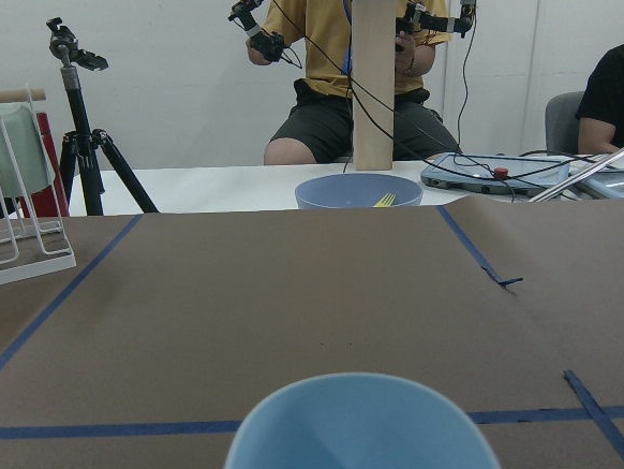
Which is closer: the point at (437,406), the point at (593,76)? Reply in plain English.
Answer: I'd say the point at (437,406).
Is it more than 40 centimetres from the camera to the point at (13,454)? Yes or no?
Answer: No.
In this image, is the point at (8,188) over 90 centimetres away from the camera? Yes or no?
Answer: No.
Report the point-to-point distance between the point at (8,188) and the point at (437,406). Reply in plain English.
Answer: My estimate is 49.4 centimetres.
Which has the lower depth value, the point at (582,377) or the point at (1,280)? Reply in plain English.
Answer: the point at (582,377)
